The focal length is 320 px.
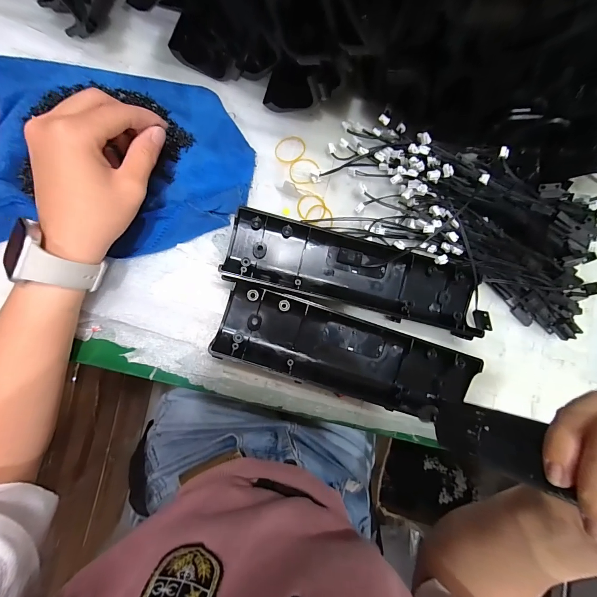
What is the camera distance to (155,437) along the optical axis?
18.02 inches

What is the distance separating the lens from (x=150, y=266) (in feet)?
0.958

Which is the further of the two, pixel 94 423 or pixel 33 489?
pixel 94 423

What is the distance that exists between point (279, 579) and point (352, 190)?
0.332 metres

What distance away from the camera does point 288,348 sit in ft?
0.977

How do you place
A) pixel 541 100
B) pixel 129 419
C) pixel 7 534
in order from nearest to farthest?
pixel 7 534
pixel 541 100
pixel 129 419

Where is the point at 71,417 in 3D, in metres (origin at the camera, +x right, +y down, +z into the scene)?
(-0.395, 0.207, 0.554)

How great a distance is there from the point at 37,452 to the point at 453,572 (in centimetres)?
36.8

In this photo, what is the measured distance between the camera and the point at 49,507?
0.251m

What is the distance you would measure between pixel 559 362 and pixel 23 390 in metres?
0.494

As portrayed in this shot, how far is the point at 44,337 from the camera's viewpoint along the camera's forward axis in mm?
237

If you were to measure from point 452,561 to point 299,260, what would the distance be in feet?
0.975

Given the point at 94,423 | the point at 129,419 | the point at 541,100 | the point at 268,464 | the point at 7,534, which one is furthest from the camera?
the point at 129,419

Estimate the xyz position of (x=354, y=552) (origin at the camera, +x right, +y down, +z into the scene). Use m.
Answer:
(0.047, 0.217, 0.272)

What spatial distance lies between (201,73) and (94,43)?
0.345 feet

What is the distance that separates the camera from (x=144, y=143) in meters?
0.243

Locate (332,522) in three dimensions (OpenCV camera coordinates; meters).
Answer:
(0.035, 0.230, 0.326)

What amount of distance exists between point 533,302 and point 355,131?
0.831ft

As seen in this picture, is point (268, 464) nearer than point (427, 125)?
No

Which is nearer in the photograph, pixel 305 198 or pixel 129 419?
pixel 305 198

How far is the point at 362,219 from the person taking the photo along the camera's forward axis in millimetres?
331

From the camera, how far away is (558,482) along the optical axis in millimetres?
144

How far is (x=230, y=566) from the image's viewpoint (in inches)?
8.48
